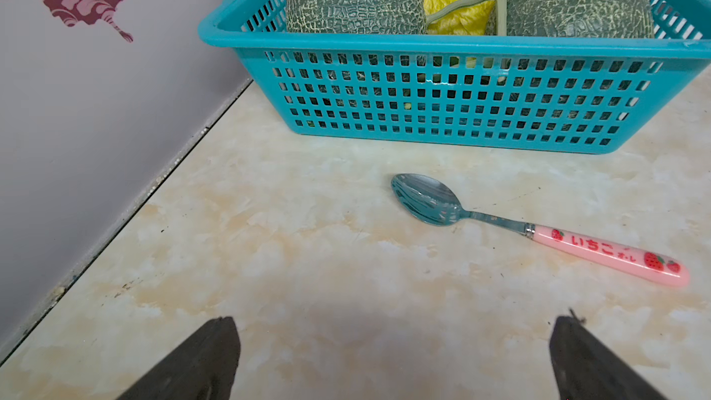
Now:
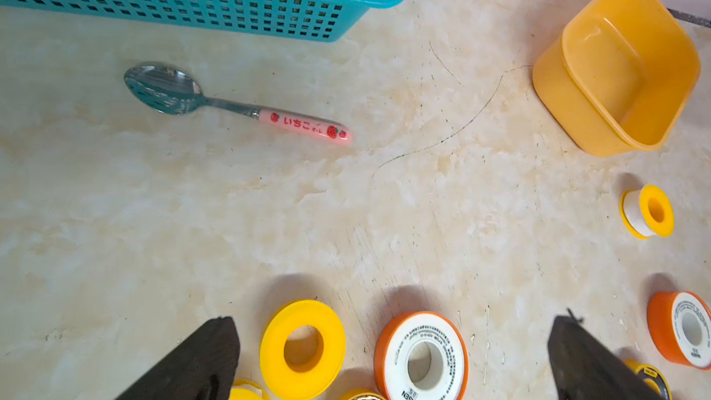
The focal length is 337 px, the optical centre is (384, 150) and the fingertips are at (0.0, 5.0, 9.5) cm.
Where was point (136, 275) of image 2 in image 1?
out of view
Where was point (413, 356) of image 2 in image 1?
out of view
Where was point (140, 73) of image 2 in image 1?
[405, 177]
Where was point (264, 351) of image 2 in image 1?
out of view
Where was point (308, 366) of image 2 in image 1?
out of view
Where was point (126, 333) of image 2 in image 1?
out of view
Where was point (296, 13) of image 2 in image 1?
[579, 103]
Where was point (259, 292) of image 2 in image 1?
out of view
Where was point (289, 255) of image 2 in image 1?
out of view
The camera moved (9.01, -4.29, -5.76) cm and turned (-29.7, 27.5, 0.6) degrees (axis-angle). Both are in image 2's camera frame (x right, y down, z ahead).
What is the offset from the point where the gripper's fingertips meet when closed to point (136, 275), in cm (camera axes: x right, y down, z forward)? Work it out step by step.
In image 1: out of view, so can't triangulate
Depth ≈ 22.9 cm
Right of the camera ≈ -16.9 cm
Down from the camera ≈ 8.0 cm
From the fingertips = (right, down, depth) - fingertips = (-16.9, 8.0, 22.9) - (0.0, 5.0, 9.5) = (-16.9, 3.0, 13.4) cm
Would the fingertips close on that exact spot? no
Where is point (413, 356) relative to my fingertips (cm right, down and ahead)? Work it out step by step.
In image 1: out of view, so can't triangulate
Depth ≈ 27.5 cm
Right of the camera ≈ 2.3 cm
Down from the camera ≈ 15.8 cm
From the fingertips = (right, down, depth) - fingertips = (2.3, 15.8, 27.5) - (0.0, 5.0, 9.5) = (2.3, 10.8, 18.0) cm
Would the fingertips close on that exact spot? no
